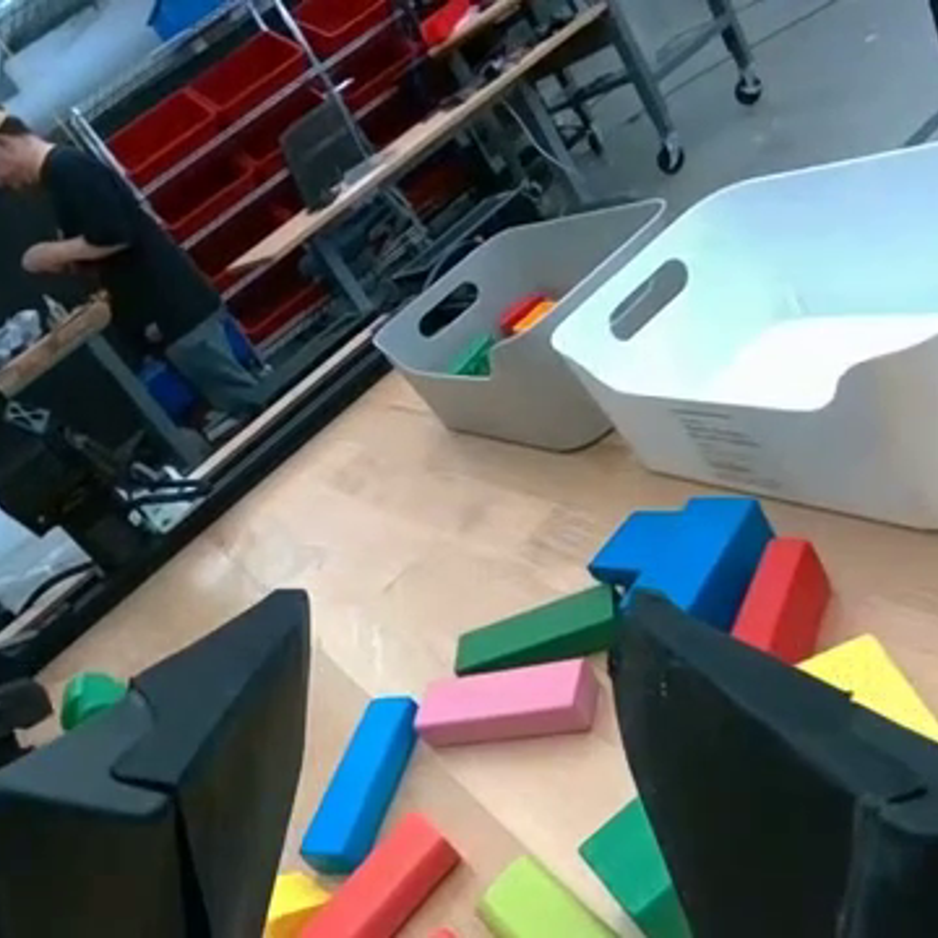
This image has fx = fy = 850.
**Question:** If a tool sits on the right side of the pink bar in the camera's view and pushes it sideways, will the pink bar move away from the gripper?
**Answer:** no

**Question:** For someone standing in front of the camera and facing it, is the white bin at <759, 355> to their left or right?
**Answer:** left

